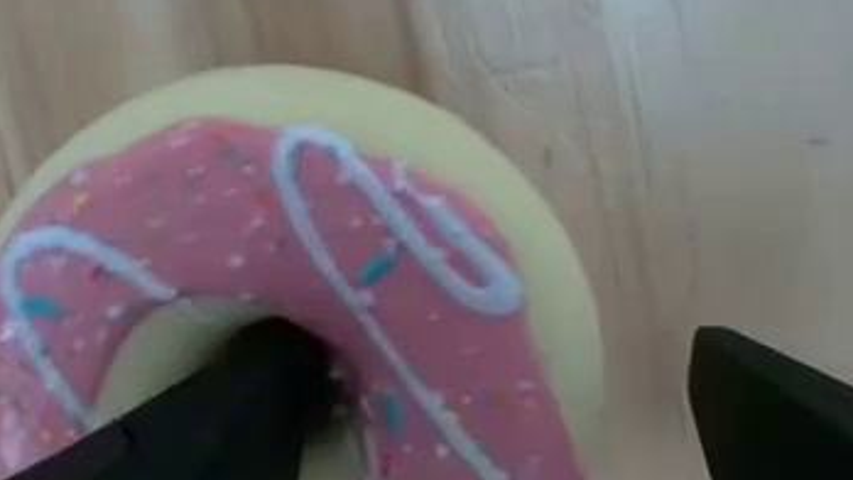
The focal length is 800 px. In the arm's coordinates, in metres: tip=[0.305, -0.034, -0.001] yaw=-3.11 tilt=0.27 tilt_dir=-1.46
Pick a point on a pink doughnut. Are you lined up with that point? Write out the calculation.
Pink doughnut: at (447, 361)
Going straight down, the gripper lands at: (505, 355)
Offset right in the image ≈ -0.008 m
Offset up in the image ≈ 0.004 m
Image right, in the arm's axes = (cos(yaw), sin(yaw)) = (cos(-3.11), sin(-3.11)) = (-1.000, -0.032)
Image up, in the arm's axes = (-sin(yaw), cos(yaw)) = (0.032, -1.000)
Move = offset right × image right + offset up × image up = -0.008 × (-1.000, -0.032) + 0.004 × (0.032, -1.000) = (0.008, -0.004) m
Goal = tip + move = (0.305, -0.034) + (0.008, -0.004) = (0.313, -0.038) m
Length of the move = √(0.008² + (-0.004)²) = 0.009 m
Lined up (within 0.02 m)? 0.009 < 0.02, so yes
